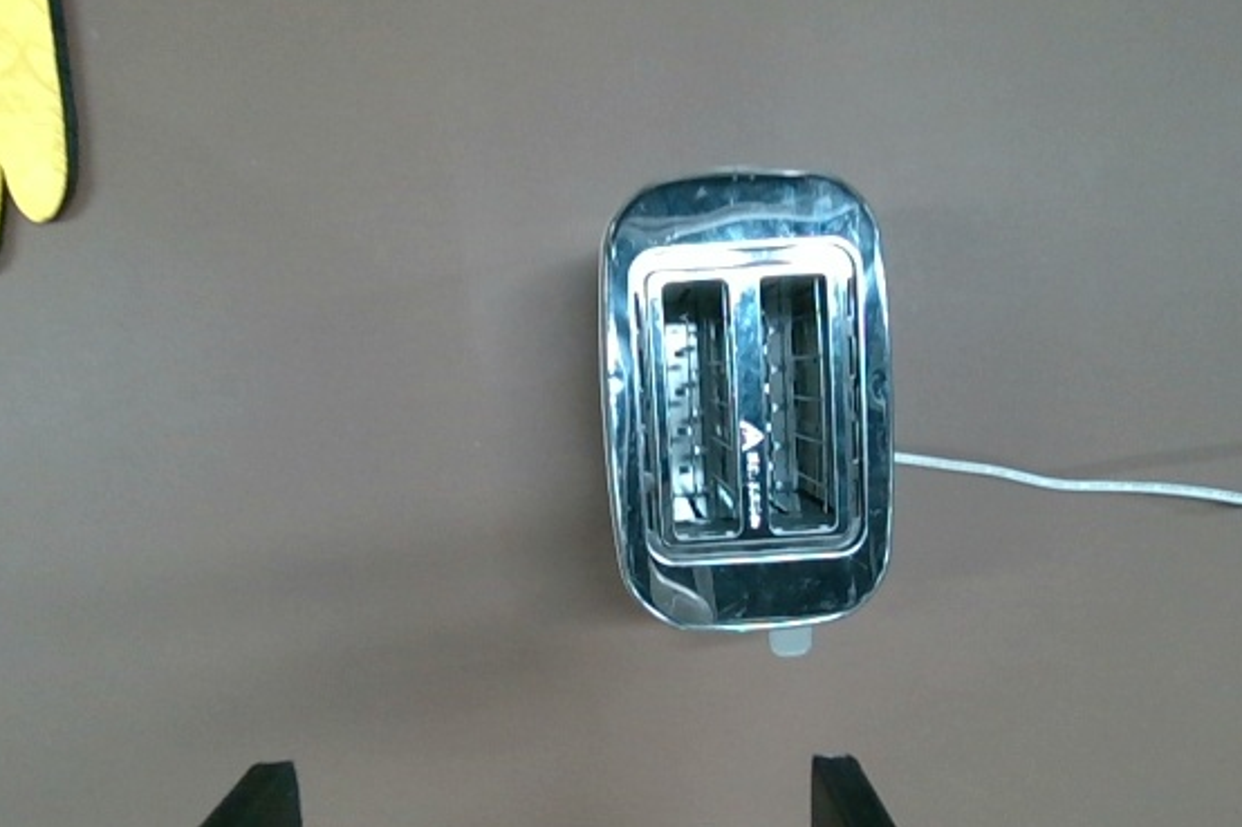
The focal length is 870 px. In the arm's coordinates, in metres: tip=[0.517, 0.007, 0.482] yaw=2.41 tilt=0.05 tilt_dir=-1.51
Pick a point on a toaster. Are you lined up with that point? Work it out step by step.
Toaster: pixel (745, 348)
Spot straight below the gripper: (608, 520)
Error right in the picture ≈ 0.074 m
Error up in the picture ≈ 0.092 m
Picture right, in the arm's axes = (cos(yaw), sin(yaw)) = (cos(2.41), sin(2.41)) = (-0.744, 0.668)
Picture up, in the arm's axes = (-sin(yaw), cos(yaw)) = (-0.668, -0.744)
Move = error right * picture right + error up * picture up = 0.074 * (-0.744, 0.668) + 0.092 * (-0.668, -0.744) = (-0.117, -0.019) m
Goal = tip + move = (0.517, 0.007) + (-0.117, -0.019) = (0.400, -0.012) m
Length of the move = sqrt((-0.117)^2 + (-0.019)^2) = 0.119 m
Lined up (within 0.02 m)? 0.119 >= 0.02, so no
